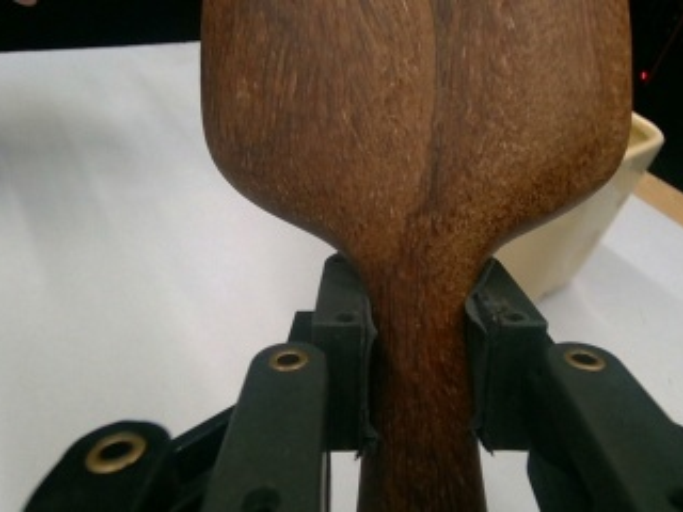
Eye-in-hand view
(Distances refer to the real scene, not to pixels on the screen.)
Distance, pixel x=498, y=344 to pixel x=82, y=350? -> 8.7 inches
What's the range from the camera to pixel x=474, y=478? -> 3.0 inches
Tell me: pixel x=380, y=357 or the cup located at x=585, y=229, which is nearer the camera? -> pixel x=380, y=357
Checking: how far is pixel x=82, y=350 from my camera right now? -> 9.0 inches
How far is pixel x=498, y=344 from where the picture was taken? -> 2.8 inches
